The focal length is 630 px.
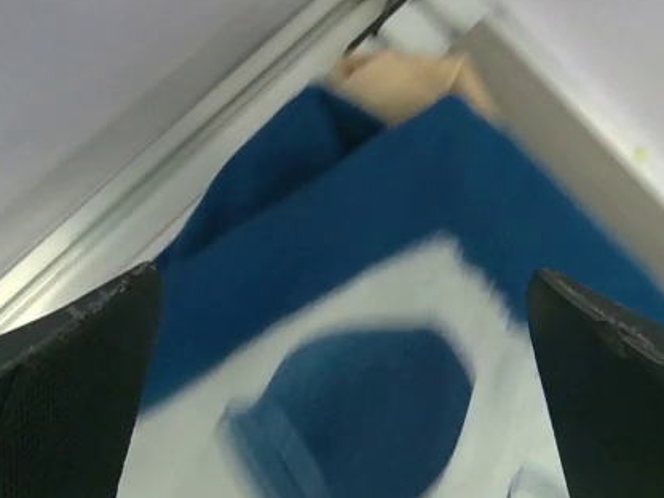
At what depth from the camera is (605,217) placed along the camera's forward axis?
279 millimetres

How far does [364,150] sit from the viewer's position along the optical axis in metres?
0.221

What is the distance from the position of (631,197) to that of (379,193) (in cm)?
13.7

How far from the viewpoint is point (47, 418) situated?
9.9 cm

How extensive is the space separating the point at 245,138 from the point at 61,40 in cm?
11.6

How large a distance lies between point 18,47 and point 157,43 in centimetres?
6.2

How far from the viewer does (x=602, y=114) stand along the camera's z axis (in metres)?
0.288

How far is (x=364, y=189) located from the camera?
22.1cm

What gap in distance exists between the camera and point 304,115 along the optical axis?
22.2 cm

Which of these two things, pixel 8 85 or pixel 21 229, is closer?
pixel 8 85

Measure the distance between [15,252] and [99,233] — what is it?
3.2 cm

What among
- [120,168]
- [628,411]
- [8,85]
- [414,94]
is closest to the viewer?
[628,411]

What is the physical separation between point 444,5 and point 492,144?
10.1 centimetres

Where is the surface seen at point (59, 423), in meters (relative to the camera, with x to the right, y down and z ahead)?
(-0.043, 0.028, 0.104)

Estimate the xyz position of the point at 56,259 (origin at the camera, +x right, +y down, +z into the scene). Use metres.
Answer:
(-0.113, 0.004, 0.264)

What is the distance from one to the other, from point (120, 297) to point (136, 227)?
148 mm

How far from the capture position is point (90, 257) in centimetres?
26.5

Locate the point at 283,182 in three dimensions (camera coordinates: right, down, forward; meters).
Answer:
(-0.017, -0.024, 0.225)

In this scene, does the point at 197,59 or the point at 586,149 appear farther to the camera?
the point at 586,149

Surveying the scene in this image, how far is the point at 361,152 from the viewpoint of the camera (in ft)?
0.725

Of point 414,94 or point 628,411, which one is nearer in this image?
point 628,411

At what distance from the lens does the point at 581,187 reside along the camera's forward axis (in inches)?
11.03

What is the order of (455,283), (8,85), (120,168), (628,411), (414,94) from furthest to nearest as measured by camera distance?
(120,168) → (414,94) → (455,283) → (8,85) → (628,411)
